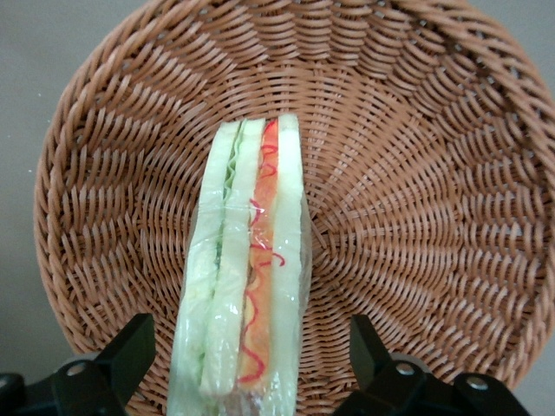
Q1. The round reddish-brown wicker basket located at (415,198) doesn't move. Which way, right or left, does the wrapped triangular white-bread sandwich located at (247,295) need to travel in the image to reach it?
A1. right

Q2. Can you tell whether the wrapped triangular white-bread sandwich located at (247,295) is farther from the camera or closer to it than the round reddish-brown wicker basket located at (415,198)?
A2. closer

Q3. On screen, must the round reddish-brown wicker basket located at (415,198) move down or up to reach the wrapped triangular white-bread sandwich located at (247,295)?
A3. down

